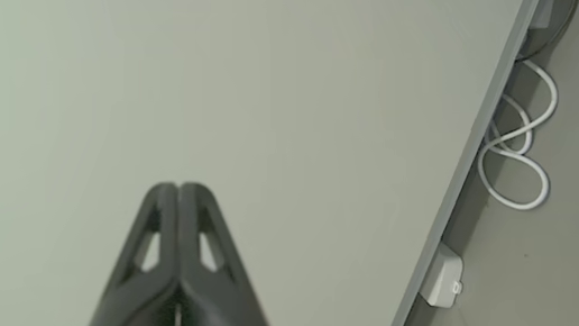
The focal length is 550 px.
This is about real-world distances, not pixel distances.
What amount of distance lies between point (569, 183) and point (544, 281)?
13.3 cm

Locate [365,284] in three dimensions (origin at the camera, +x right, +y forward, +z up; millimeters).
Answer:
(122, 954, -204)

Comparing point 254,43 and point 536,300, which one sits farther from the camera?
point 536,300

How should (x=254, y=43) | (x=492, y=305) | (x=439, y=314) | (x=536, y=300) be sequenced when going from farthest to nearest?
1. (x=439, y=314)
2. (x=492, y=305)
3. (x=536, y=300)
4. (x=254, y=43)

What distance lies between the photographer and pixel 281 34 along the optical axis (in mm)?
714

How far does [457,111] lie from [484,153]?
5.57 inches

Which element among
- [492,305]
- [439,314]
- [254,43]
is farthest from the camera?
[439,314]

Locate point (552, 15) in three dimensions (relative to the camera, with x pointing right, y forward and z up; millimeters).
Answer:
(345, 803, 197)

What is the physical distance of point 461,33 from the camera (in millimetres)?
760

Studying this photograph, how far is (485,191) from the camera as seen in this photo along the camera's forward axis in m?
0.937

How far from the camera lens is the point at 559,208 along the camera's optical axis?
30.41 inches

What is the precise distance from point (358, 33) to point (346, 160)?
187mm

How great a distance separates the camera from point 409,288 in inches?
38.28

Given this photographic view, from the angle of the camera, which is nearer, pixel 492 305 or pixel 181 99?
pixel 181 99

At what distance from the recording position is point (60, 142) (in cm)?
72.8

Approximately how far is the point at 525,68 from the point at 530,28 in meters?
0.075

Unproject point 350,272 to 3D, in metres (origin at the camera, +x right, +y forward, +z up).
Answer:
(0.096, 0.936, -0.181)

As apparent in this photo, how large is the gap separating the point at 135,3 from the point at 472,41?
438mm

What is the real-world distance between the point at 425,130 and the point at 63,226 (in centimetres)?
55.2

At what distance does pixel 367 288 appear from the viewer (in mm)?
960

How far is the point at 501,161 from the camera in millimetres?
903

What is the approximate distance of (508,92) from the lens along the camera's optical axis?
35.31 inches
